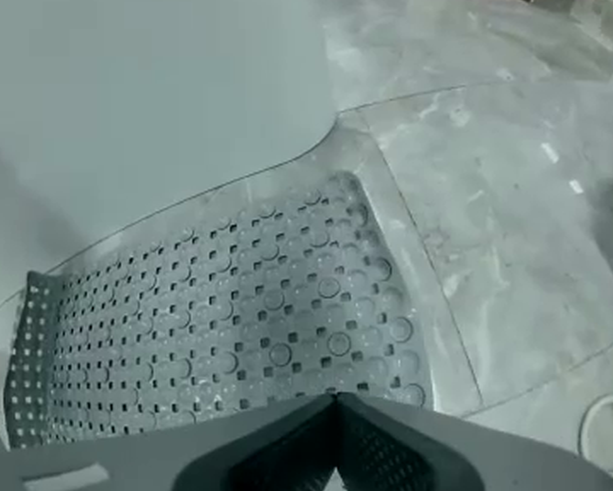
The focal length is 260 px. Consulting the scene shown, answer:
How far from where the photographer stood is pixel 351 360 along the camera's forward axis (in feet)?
0.677

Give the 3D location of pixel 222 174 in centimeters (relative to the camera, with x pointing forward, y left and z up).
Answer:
(34.0, 11.3, 9.5)

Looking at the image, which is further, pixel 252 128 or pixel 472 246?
pixel 252 128

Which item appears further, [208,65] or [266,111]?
[266,111]

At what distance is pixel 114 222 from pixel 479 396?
1.694ft

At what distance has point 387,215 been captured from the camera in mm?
270

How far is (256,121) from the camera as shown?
0.289 metres

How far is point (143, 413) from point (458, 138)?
1.667ft

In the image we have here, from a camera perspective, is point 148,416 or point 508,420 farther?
point 148,416

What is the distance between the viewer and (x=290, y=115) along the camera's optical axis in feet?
0.963

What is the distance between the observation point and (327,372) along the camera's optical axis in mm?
208

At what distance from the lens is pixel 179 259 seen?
0.313 meters

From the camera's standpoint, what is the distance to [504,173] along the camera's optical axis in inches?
9.91

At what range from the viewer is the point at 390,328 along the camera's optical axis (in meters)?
0.206

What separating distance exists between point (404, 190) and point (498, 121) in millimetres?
189

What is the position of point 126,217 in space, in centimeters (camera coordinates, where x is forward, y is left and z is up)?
(36.4, 27.6, 4.7)

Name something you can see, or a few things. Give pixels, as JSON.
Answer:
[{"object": "white bathtub wall", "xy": [89, 45]}]

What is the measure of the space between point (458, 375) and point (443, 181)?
0.209 meters
